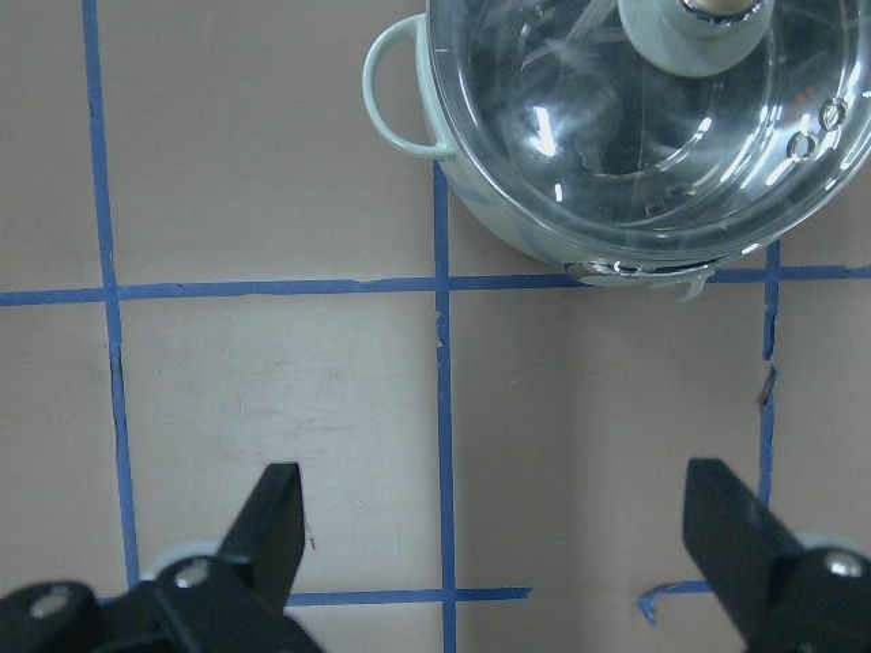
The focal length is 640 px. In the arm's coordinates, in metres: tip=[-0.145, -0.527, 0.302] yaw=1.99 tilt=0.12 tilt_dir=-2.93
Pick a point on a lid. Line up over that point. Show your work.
Lid: pixel (640, 153)
Going straight down, the gripper lands at: (462, 344)
Error right in the image: about 0.104 m
Error up in the image: about 0.119 m
Image right, in the arm's axes = (cos(yaw), sin(yaw)) = (cos(1.99), sin(1.99)) = (-0.407, 0.913)
Image up, in the arm's axes = (-sin(yaw), cos(yaw)) = (-0.913, -0.407)
Move = error right * image right + error up * image up = 0.104 * (-0.407, 0.913) + 0.119 * (-0.913, -0.407) = (-0.151, 0.047) m
Goal = tip + move = (-0.145, -0.527) + (-0.151, 0.047) = (-0.296, -0.480) m
Distance to move = sqrt((-0.151)^2 + 0.047^2) = 0.158 m
Lined up before the move (within 0.02 m)? 0.158 >= 0.02, so no
